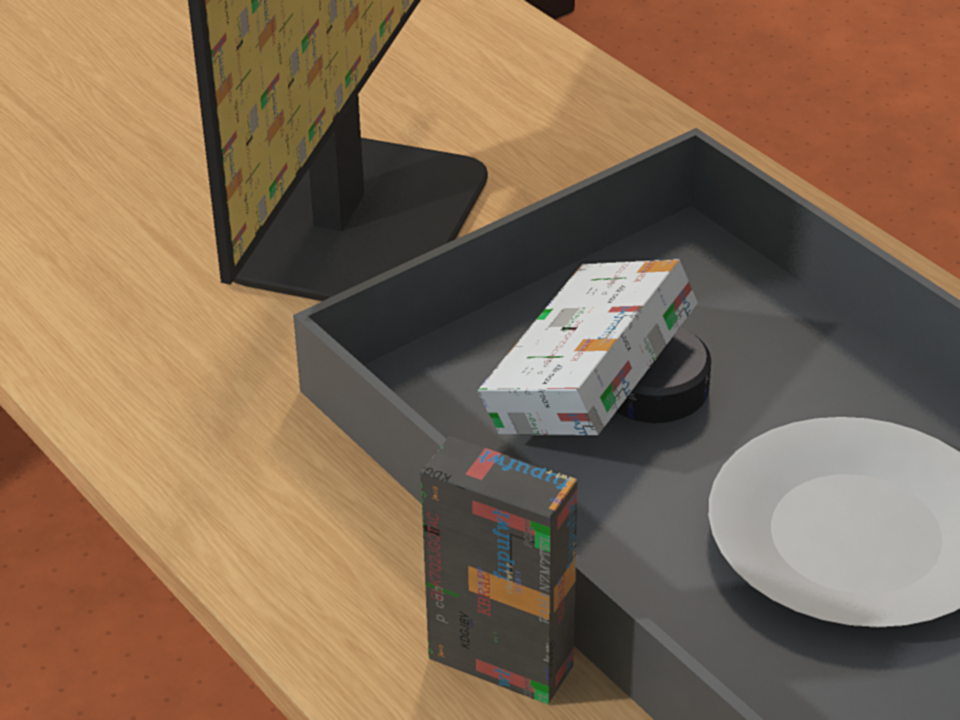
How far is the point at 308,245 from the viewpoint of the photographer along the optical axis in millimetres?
1747

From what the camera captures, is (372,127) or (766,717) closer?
(766,717)

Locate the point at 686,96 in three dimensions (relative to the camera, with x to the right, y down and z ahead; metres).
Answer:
(0.296, -0.377, 3.035)

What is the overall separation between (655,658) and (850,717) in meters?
0.138

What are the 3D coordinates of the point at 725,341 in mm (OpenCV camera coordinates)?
(192, -14, 1656)

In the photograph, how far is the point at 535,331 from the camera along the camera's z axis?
1.572 metres

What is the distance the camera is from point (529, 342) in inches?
61.49

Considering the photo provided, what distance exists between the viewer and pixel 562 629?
53.44 inches

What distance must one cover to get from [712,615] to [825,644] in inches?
3.07

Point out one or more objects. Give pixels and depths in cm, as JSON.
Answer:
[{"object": "plate", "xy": [844, 520], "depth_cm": 149.6}]

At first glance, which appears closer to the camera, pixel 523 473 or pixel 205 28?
pixel 523 473

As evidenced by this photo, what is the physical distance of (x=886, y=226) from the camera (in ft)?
9.151

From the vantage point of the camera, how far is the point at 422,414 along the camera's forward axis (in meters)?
1.595

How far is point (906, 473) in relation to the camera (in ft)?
5.006

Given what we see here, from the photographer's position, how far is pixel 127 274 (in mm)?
1737

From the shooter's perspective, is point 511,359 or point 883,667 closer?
point 883,667

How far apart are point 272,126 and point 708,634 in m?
0.480

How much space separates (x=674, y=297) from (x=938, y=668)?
1.126 feet
